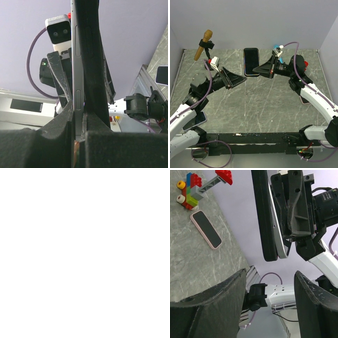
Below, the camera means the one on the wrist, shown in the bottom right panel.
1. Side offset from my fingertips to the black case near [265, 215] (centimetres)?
left: 0.3 centimeters
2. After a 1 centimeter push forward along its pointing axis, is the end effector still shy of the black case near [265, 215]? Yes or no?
yes
